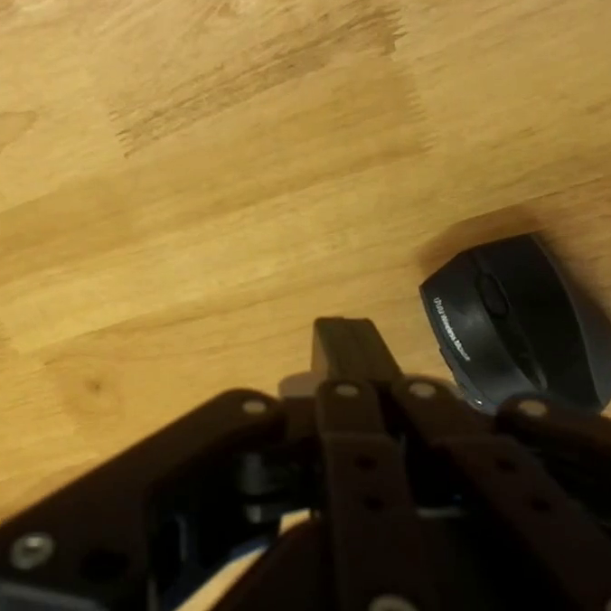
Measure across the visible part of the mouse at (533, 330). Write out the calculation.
True span ≈ 6.7 cm
Opposite edges: (454, 373), (593, 298)
Span in pixels = √((593 − 454)² + (373 − 298)²) = 158 px
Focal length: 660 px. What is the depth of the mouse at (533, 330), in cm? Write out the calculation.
Distance = focal length × true span / span in pixels = 660 × 6.7 / 158 = 28.0 cm
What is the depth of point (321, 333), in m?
0.160
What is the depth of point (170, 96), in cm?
30.6
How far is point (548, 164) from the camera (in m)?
0.285
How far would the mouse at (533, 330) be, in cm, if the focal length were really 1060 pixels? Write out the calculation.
Distance = focal length × true span / span in pixels = 1060 × 6.7 / 158 = 44.9 cm
